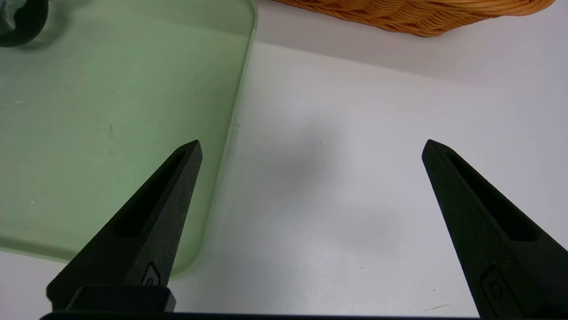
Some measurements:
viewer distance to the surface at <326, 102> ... 0.267 m.
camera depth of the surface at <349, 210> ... 0.249 m.
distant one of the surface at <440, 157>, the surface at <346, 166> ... The surface at <346, 166>.
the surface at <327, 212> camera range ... 0.248 m.
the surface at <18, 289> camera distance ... 0.231 m.
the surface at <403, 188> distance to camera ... 0.254 m.
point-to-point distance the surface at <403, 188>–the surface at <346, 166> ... 0.054 m.
